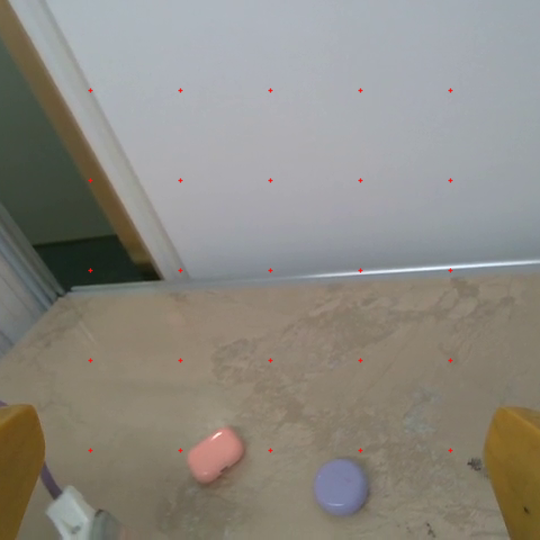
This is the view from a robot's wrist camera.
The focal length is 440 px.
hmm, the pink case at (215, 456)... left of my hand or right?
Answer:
Left
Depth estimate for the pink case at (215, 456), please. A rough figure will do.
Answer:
0.47 m
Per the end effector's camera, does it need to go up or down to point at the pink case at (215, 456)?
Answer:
Down
